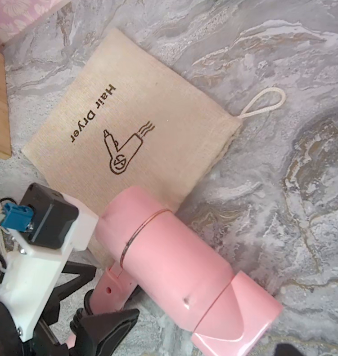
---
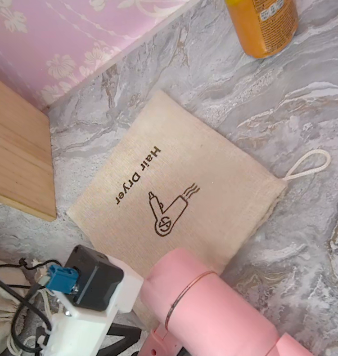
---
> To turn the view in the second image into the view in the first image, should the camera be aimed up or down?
down
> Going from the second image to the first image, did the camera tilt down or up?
down
